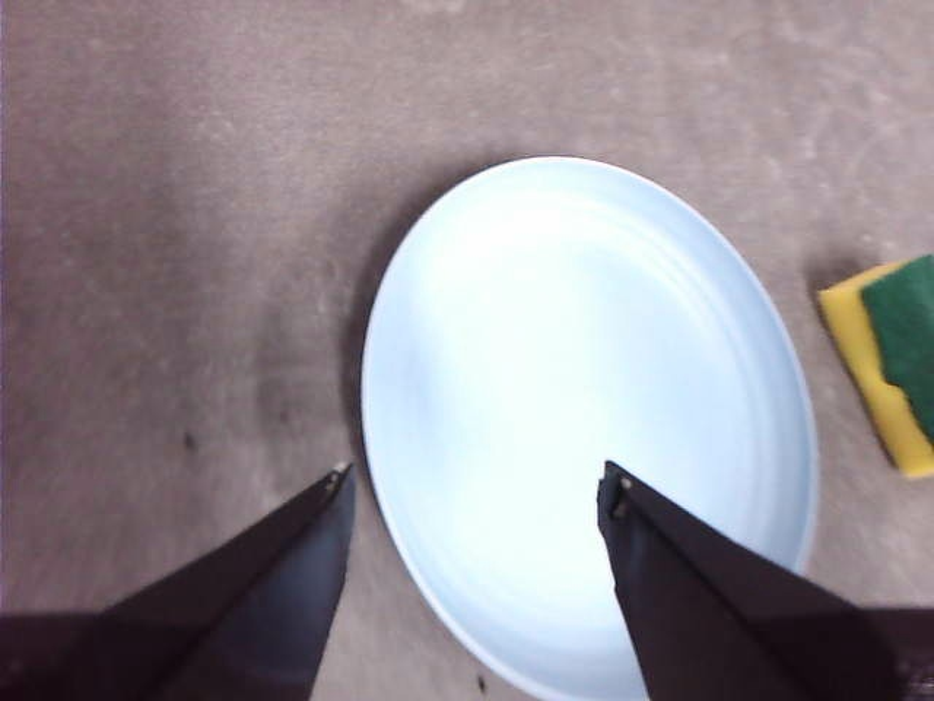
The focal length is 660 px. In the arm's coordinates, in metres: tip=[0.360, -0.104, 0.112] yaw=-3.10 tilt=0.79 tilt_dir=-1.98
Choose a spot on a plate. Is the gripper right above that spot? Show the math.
Plate: pixel (565, 320)
Where the gripper would land: (350, 526)
Offset right in the picture: about 0.087 m
Offset up in the picture: about 0.087 m
Picture right, in the arm's axes = (cos(yaw), sin(yaw)) = (cos(-3.10), sin(-3.10)) = (-0.999, -0.042)
Picture up, in the arm's axes = (-sin(yaw), cos(yaw)) = (0.042, -0.999)
Move = offset right * picture right + offset up * picture up = 0.087 * (-0.999, -0.042) + 0.087 * (0.042, -0.999) = (-0.083, -0.091) m
New position = tip + move = (0.360, -0.104) + (-0.083, -0.091) = (0.277, -0.195) m
Distance to move = sqrt((-0.083)^2 + (-0.091)^2) = 0.123 m
Lined up (within 0.02 m)? 0.123 >= 0.02, so no
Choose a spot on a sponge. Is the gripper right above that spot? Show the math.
Sponge: pixel (880, 310)
Where the gripper would land: (350, 526)
Offset right in the picture: about 0.261 m
Offset up in the picture: about 0.113 m
Picture right, in the arm's axes = (cos(yaw), sin(yaw)) = (cos(-3.10), sin(-3.10)) = (-0.999, -0.042)
Picture up, in the arm's axes = (-sin(yaw), cos(yaw)) = (0.042, -0.999)
Move = offset right * picture right + offset up * picture up = 0.261 * (-0.999, -0.042) + 0.113 * (0.042, -0.999) = (-0.256, -0.124) m
New position = tip + move = (0.360, -0.104) + (-0.256, -0.124) = (0.104, -0.228) m
Distance to move = sqrt((-0.256)^2 + (-0.124)^2) = 0.284 m
Lined up (within 0.02 m)? 0.284 >= 0.02, so no
